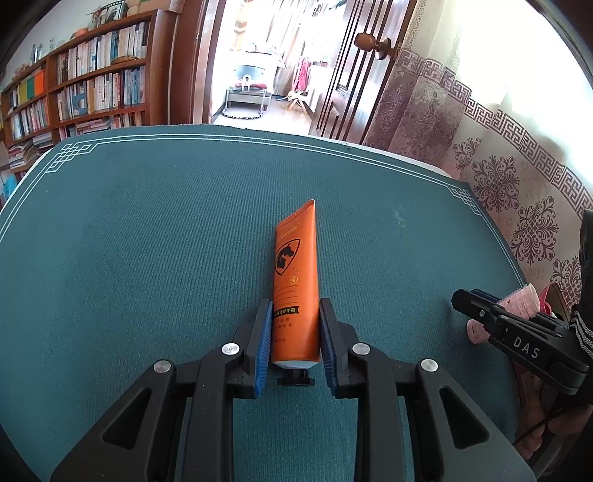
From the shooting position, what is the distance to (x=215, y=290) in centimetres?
12.9

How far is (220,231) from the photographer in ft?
0.52

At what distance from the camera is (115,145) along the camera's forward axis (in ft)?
0.65

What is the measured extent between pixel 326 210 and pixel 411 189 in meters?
0.16

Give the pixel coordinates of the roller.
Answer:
(521, 299)

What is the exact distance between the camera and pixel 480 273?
204 mm

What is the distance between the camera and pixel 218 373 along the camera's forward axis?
0.07 metres

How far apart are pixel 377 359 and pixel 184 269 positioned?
119 millimetres

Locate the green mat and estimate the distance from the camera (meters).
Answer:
(148, 260), 0.129 meters

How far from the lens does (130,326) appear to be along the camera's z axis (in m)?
0.10

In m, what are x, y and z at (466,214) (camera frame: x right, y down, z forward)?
(0.279, -0.053, 0.287)

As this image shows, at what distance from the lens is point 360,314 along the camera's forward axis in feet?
0.46

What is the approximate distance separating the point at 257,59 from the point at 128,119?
345.0 centimetres

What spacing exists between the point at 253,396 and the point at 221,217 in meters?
0.13

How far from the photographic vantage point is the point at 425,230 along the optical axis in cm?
22.2

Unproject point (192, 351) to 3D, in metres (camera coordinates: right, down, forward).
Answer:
(-0.053, 0.055, 0.104)

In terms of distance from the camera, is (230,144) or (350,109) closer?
(230,144)

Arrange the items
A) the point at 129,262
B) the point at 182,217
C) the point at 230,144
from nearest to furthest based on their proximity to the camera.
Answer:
the point at 129,262 → the point at 182,217 → the point at 230,144

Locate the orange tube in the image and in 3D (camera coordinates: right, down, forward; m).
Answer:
(297, 282), at (0.002, 0.018, 0.117)

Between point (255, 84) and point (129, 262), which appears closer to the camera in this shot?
point (129, 262)
